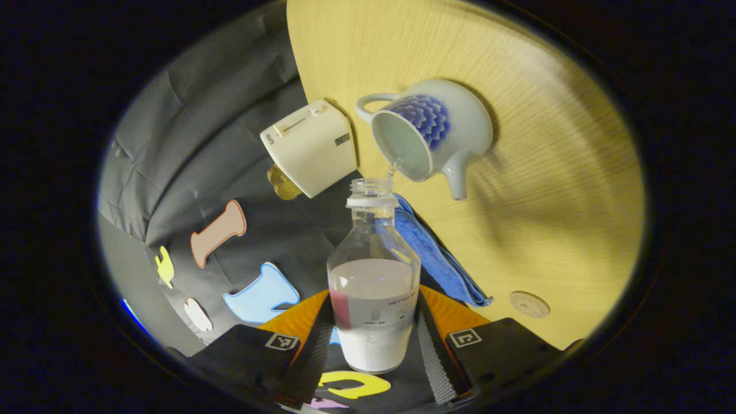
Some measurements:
Camera distance of the spot at pixel (243, 216)?
A) 904 millimetres B) 506 millimetres
Answer:
B
Taking the spot at pixel (402, 269) as the closer one, how much farther is the spot at pixel (291, 195)?
A) 586 millimetres B) 943 millimetres C) 364 millimetres
Answer:
C
What depth would a depth sensor at the camera report for the spot at pixel (308, 186)?
A) 1751 millimetres B) 825 millimetres C) 183 millimetres D) 389 millimetres
Answer:
D
